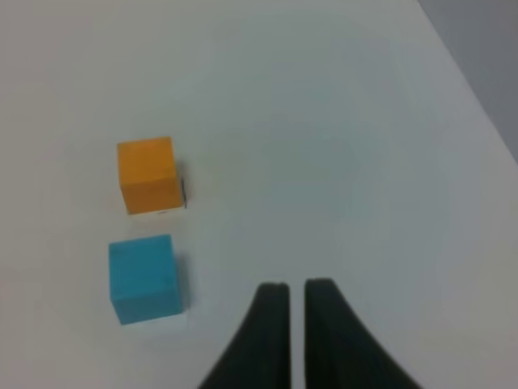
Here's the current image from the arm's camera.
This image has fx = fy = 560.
From the image, the width of the blue cube is estimated at 4 centimetres.
The real-world width of the orange block is close to 4 centimetres.
From the lens, the blue cube is about 36 centimetres away.
